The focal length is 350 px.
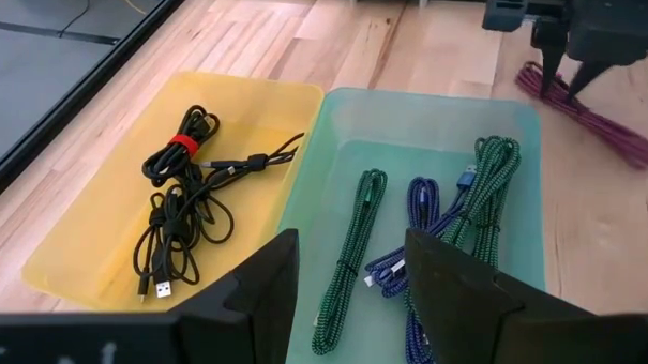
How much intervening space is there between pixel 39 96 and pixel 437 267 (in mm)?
2678

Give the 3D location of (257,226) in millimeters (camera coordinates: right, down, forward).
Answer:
(-66, 44, 343)

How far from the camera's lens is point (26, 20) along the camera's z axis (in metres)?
2.604

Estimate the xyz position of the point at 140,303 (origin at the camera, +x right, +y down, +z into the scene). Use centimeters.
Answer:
(-17.0, 11.3, 31.7)

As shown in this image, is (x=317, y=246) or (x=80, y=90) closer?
(x=317, y=246)

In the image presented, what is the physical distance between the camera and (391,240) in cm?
31.4

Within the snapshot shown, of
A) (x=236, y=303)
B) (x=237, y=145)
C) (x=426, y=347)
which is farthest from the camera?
(x=237, y=145)

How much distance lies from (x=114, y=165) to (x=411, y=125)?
296 millimetres

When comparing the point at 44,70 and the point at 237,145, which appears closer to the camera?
the point at 237,145

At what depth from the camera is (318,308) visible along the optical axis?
0.947 feet

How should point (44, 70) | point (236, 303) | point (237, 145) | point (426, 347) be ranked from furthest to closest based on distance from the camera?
point (44, 70), point (237, 145), point (426, 347), point (236, 303)

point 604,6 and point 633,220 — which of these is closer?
point 604,6

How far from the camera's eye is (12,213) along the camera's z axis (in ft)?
1.317

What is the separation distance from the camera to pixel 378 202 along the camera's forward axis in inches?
12.94

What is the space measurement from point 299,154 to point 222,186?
4.61 inches

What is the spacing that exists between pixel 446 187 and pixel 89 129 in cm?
46.2

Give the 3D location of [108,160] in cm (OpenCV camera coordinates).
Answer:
(-20.8, -2.1, 33.2)

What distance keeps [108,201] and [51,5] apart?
3329mm

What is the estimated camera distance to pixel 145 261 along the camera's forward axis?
34.0 cm

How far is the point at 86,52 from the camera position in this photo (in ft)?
7.414

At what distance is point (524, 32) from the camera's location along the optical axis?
1.460 feet

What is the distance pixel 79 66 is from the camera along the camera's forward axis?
85.85 inches

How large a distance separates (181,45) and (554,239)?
0.558 m
